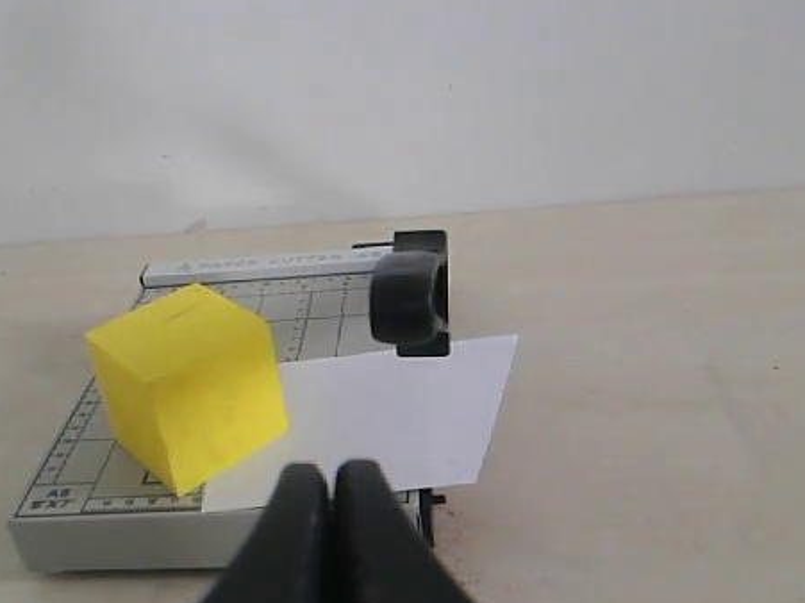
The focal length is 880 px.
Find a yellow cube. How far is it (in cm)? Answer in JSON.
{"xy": [184, 363], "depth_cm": 36.3}
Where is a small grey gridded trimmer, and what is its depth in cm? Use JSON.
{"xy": [93, 512], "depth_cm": 38.2}
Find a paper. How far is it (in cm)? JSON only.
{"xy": [418, 416], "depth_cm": 40.9}
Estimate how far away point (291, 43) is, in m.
0.64
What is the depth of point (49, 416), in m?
0.52
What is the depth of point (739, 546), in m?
0.37
